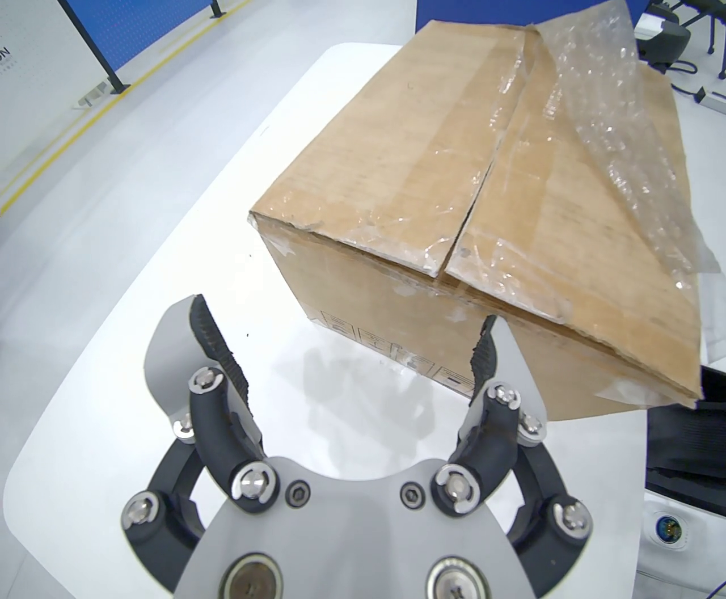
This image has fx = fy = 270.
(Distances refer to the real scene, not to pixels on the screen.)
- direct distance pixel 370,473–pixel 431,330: 14.7 cm
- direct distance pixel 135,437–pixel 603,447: 44.8 cm
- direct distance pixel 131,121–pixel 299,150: 234.4 cm
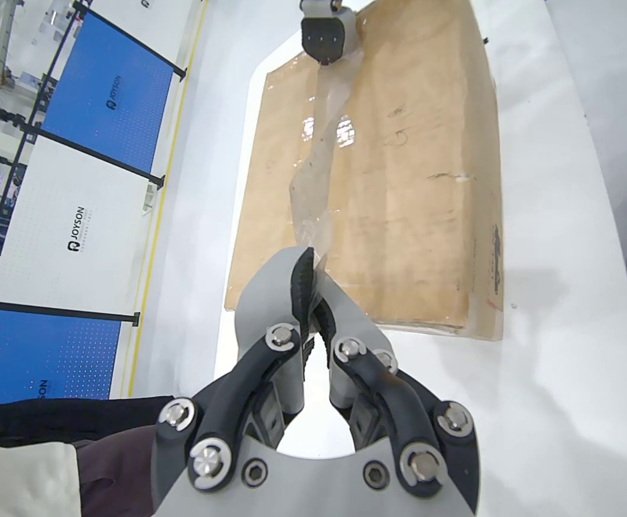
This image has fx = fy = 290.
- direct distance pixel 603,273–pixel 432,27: 25.1 cm
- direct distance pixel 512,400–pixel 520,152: 25.6 cm
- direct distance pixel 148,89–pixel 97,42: 58.0 cm
